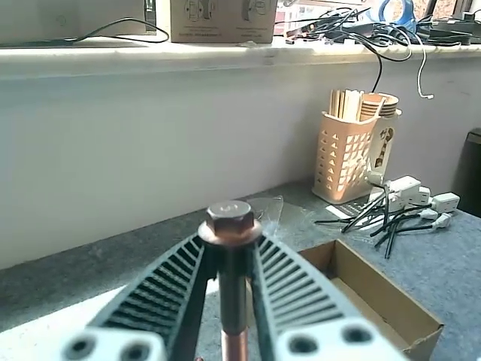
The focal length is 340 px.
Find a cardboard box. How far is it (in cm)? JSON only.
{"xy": [189, 20], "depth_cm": 50.0}
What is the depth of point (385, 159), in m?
0.667
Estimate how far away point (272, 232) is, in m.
0.527
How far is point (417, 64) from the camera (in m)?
0.779
